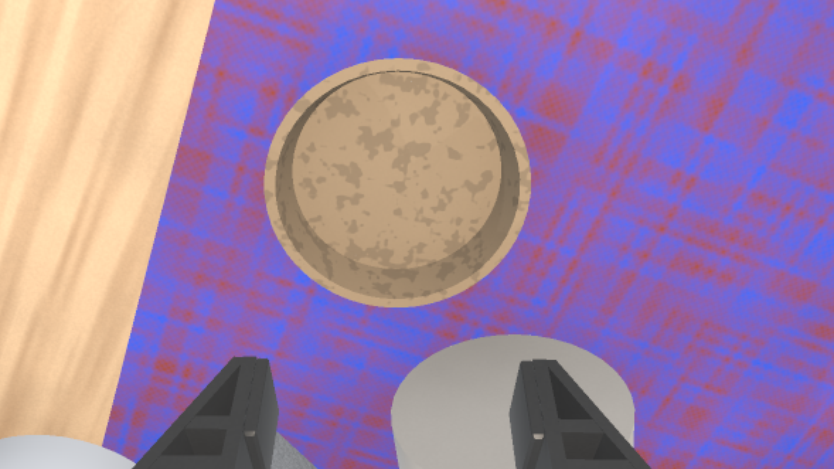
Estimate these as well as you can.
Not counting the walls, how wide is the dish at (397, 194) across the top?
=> 5.6cm
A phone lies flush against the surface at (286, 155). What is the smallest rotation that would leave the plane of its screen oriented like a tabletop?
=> 75°
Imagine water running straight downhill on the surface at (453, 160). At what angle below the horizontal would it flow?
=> 0°
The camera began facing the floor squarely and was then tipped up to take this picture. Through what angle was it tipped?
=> 26°
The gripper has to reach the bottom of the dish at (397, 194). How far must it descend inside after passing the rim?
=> 1.1cm
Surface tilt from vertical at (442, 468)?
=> 0°
